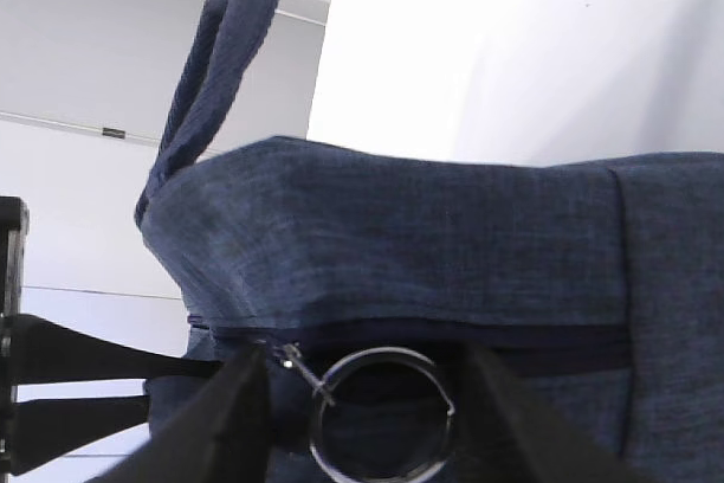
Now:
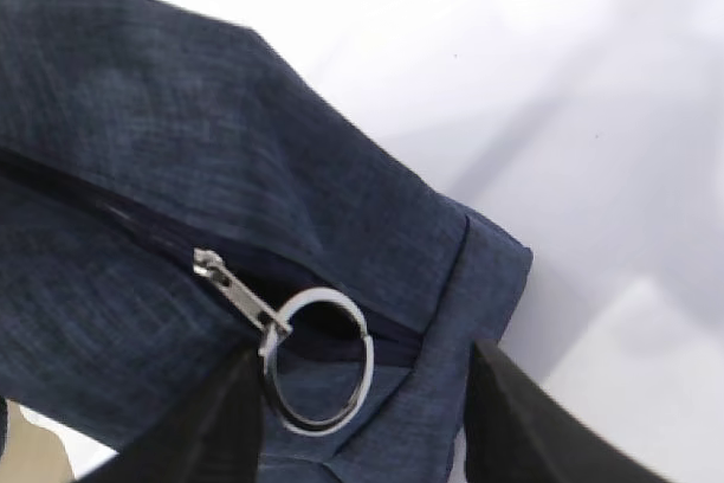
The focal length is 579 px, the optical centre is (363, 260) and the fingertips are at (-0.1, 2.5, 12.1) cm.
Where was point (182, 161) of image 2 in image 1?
[272, 276]
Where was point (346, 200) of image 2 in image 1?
[433, 232]
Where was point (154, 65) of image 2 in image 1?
[220, 212]
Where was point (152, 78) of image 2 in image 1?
[225, 222]
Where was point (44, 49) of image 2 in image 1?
[174, 242]
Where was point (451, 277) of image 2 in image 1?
[626, 247]
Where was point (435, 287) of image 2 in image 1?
[609, 266]
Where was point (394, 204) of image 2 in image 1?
[493, 207]
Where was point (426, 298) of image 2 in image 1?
[602, 284]
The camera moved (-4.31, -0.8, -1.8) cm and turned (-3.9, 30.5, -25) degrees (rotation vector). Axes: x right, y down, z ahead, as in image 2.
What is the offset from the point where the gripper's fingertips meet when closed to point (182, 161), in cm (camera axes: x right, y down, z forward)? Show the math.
Match in image 1: (272, 276)
Lens distortion: small
With the camera's turn undone = (272, 276) rotated by (3.9, -30.5, 25) degrees = (-89, 104)
Parallax in x = -89 - 182 = -271 px
Pixels from centre = -89 - 363 = -452 px
Depth = (focal length * move right - pixels from centre * move ahead) / parallax = (579 * (-4.31) - (-452) * (-1.8)) / (-271) = (-2495.49 - 813.6) / (-271) = -3309.09 / (-271) = 12.2 cm
Right of the camera = (x - centre x) * depth / focal length = (182 - 363) * 12.2 / 579 = -3.8 cm
Down from the camera = (y - centre y) * depth / focal length = (161 - 260) * 12.2 / 579 = -2.1 cm
Offset = (right, down, depth) - fingertips = (-3.8, -2.1, 12.2) - (-0.1, 2.5, 12.1) = (-3.7, -4.6, 0.1) cm
Between the fingers? no
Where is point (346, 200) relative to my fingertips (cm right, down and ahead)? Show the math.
Match in image 1: (433, 232)
Lens distortion: small
With the camera's turn undone = (433, 232) rotated by (3.9, -30.5, 25) degrees = (136, 153)
Parallax in x = 136 - 346 = -210 px
Pixels from centre = 136 - 363 = -227 px
Depth = (focal length * move right - pixels from centre * move ahead) / parallax = (579 * (-4.31) - (-227) * (-1.8)) / (-210) = (-2495.49 - 408.6) / (-210) = -2904.09 / (-210) = 13.8 cm
Right of the camera = (x - centre x) * depth / focal length = (346 - 363) * 13.8 / 579 = -0.4 cm
Down from the camera = (y - centre y) * depth / focal length = (200 - 260) * 13.8 / 579 = -1.4 cm
Offset = (right, down, depth) - fingertips = (-0.4, -1.4, 13.8) - (-0.1, 2.5, 12.1) = (-0.3, -3.9, 1.7) cm
Between the fingers? no
